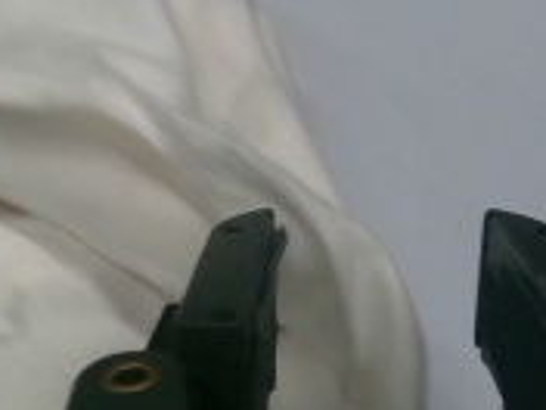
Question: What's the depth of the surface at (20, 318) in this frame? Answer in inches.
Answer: It's roughly 6.2 in from the lens.

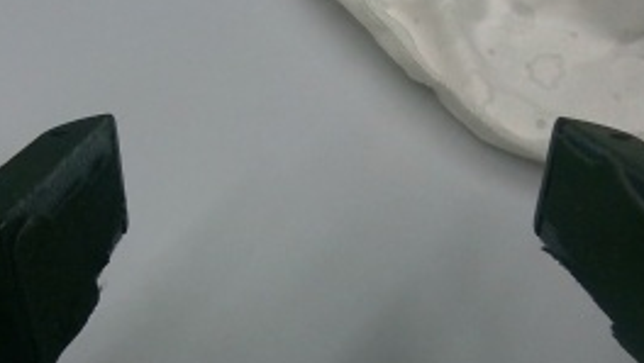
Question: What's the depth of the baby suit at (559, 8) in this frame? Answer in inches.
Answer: It's roughly 8.4 in from the lens.

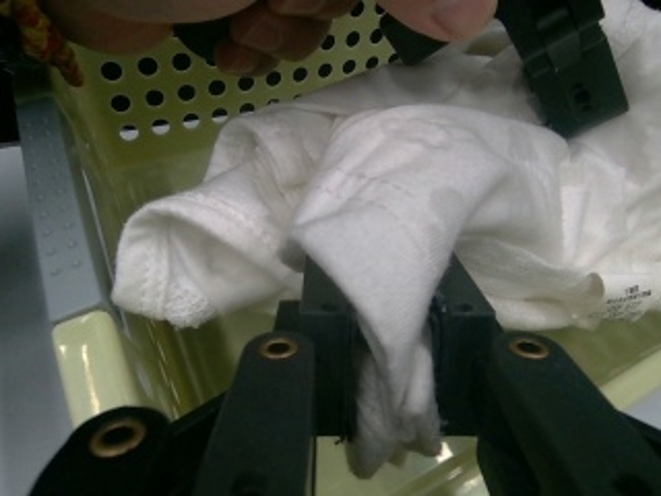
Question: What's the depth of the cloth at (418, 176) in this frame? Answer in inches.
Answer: It's roughly 3.7 in from the lens.

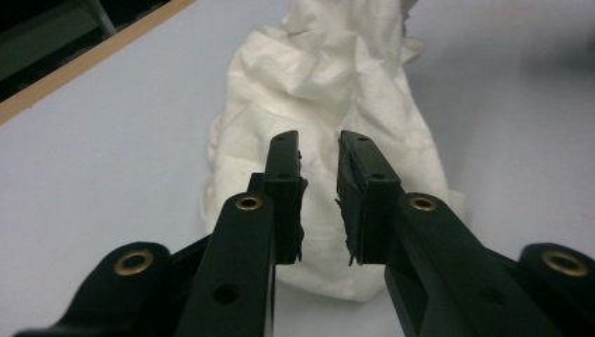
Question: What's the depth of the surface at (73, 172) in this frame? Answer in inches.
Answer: It's roughly 9.9 in from the lens.

